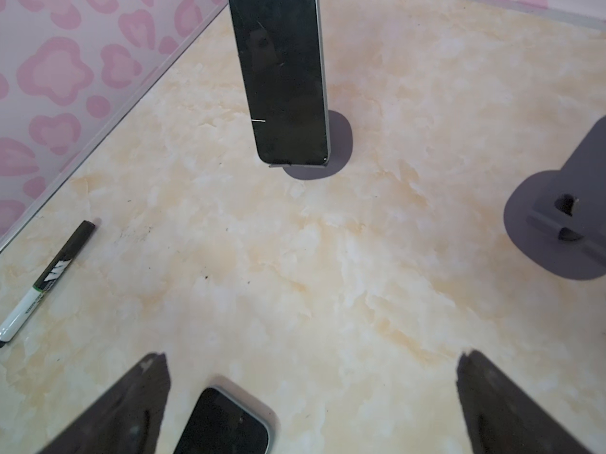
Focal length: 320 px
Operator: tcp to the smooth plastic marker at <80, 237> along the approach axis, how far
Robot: 24.4 centimeters
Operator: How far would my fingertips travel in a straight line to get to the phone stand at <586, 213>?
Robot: 21.5 centimeters
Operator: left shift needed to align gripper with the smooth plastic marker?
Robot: yes
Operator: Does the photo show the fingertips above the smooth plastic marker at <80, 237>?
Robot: no
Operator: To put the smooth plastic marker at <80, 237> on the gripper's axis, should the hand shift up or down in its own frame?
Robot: down
